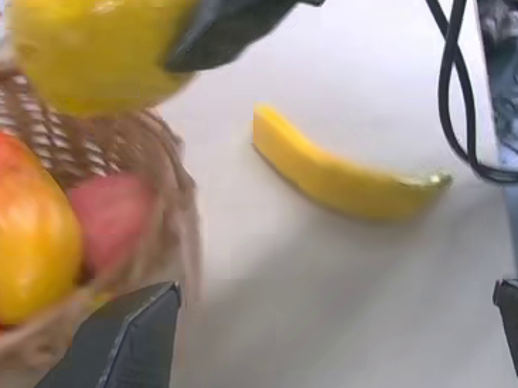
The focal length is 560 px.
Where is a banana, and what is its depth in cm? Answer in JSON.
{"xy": [358, 191], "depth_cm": 34.9}
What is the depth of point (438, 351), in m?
0.290
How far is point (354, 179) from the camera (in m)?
0.347
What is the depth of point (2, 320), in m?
0.233
